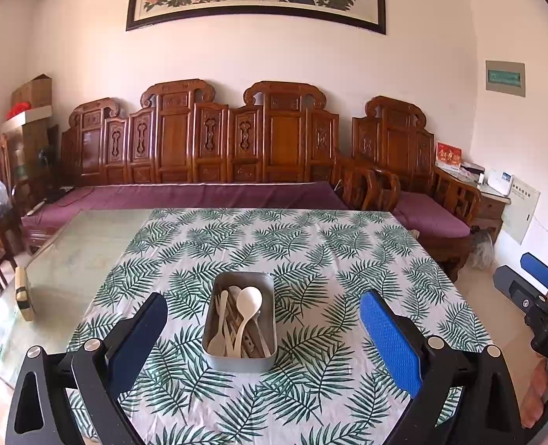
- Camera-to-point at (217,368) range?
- 34.1 centimetres
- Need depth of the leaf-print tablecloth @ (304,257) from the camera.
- 65.6 centimetres
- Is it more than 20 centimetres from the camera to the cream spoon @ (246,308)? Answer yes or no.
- Yes
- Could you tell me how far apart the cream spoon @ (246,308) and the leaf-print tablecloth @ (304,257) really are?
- 25.4 centimetres
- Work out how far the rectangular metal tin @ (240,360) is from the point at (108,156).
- 170.5 centimetres
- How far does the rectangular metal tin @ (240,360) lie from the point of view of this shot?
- 32.4 centimetres
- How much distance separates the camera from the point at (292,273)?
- 59.4 centimetres
